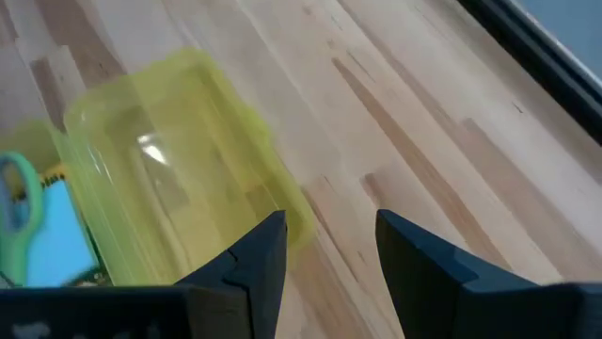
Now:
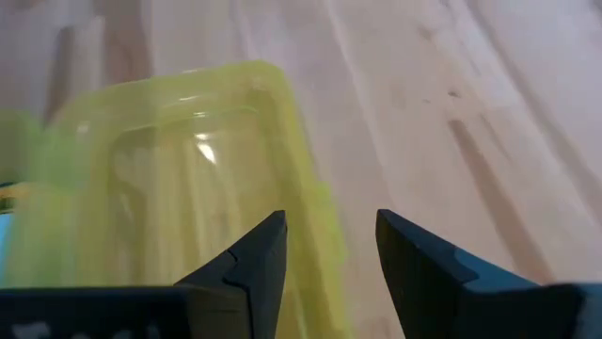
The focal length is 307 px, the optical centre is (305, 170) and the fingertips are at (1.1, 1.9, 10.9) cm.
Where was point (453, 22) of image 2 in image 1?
[322, 0]
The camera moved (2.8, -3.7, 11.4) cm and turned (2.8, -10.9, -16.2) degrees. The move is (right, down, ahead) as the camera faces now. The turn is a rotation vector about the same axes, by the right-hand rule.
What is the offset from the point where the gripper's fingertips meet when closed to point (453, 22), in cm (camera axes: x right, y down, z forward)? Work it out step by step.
Match in image 1: (322, 0)
Lens distortion: small
Without the rotation = (322, 0) rotated by (-2.8, 10.9, 16.2) degrees = (426, 32)
Shift in x = 426 - 453 = -27 px
Pixels from centre = 426 - 305 = 121 px
Depth = (focal length * move right - pixels from centre * move ahead) / shift = (307 * 2.8 - 121 * 11.4) / (-27) = (859.6 - 1379.4) / (-27) = -519.8 / (-27) = 19.3 cm
Right of the camera: about 9.4 cm
Down from the camera: about -9.5 cm
From the fingertips = (right, down, depth) - fingertips = (9.4, -9.5, 19.3) - (1.1, 1.9, 10.9) = (8.3, -11.4, 8.4) cm
If I closed now, would that point be between the fingertips? no
